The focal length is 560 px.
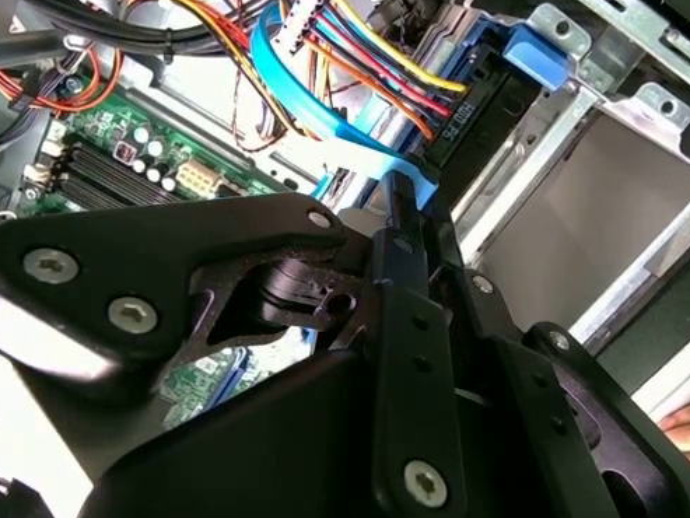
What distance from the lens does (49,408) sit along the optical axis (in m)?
0.069

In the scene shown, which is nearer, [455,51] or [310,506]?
[310,506]

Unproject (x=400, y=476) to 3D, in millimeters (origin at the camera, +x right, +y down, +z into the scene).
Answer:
(7, 25, 64)

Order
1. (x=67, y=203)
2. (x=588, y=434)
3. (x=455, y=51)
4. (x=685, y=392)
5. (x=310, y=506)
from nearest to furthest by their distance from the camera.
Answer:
(x=310, y=506) < (x=588, y=434) < (x=455, y=51) < (x=67, y=203) < (x=685, y=392)

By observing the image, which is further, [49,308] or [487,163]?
[487,163]

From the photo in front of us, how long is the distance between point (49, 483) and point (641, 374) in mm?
154

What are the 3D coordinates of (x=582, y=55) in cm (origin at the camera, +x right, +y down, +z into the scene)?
(6.1, -5.2, 13.8)

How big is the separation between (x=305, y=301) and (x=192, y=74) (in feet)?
0.743

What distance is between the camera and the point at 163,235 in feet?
0.291

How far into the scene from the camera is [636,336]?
0.155 meters

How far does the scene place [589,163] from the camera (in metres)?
0.257

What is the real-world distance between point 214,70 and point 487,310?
0.233 metres

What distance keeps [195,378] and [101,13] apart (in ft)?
0.767

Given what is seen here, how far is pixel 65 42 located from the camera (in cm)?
25.5

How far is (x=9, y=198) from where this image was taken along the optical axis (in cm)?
33.9

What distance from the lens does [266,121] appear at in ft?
0.944

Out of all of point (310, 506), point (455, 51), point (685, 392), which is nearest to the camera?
point (310, 506)

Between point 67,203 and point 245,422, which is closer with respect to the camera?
point 245,422

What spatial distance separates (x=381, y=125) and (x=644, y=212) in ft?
0.327

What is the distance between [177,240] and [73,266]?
1.8 cm

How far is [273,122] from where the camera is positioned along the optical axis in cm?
28.8

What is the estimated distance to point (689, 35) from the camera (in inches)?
4.95

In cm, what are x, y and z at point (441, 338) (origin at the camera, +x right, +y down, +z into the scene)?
(1.6, 1.3, 9.4)
